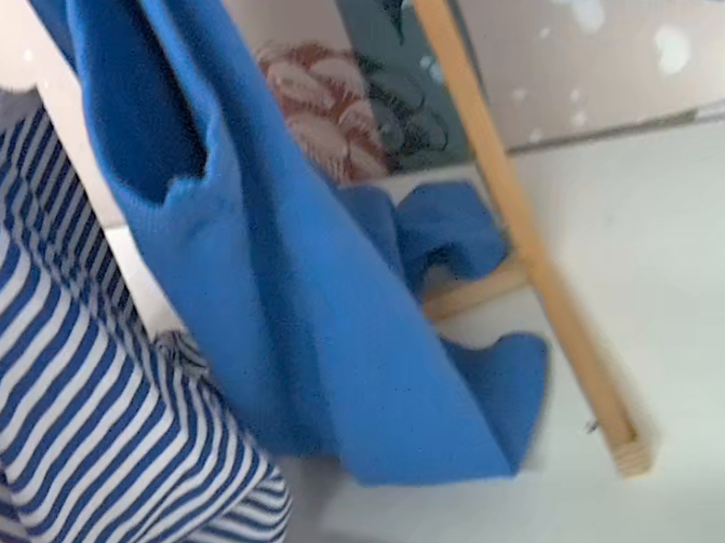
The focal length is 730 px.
Say the depth of pixel [277, 303]. 30.0 cm
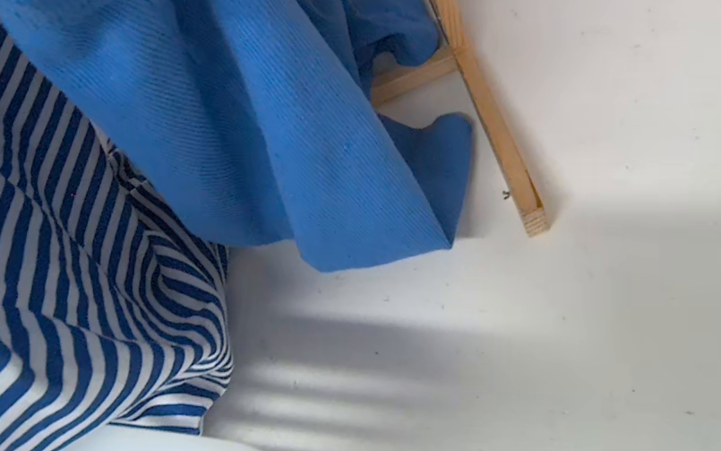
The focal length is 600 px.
Say the depth of pixel [466, 417]. 28.7 cm
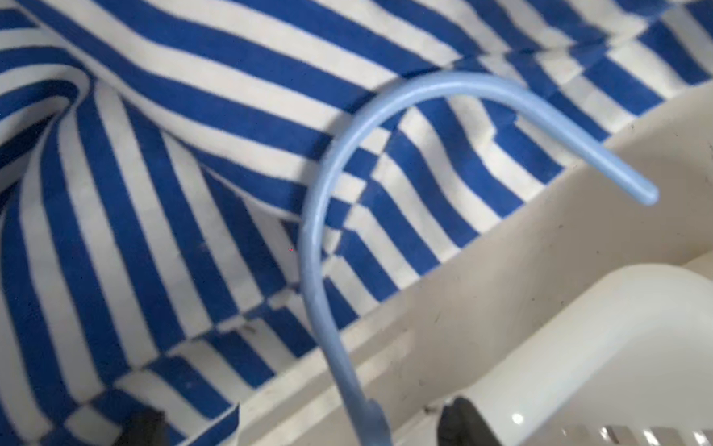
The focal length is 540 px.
Say the depth of pixel [545, 336]. 13.1 cm
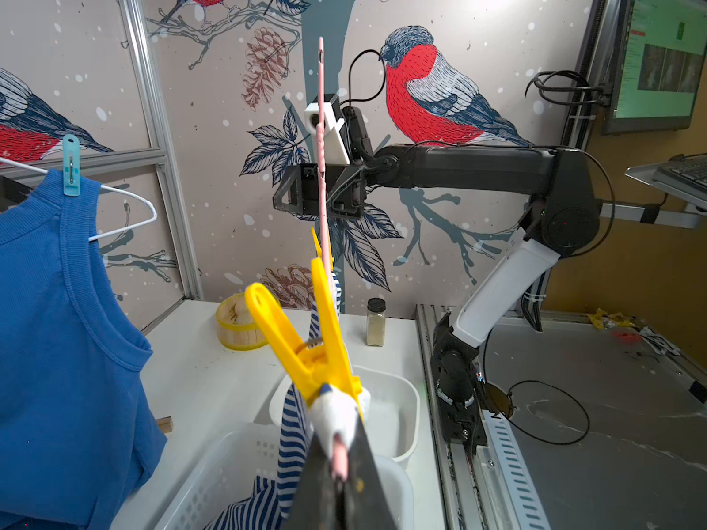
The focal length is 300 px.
Say the depth of pixel [282, 35]. 66.8 cm
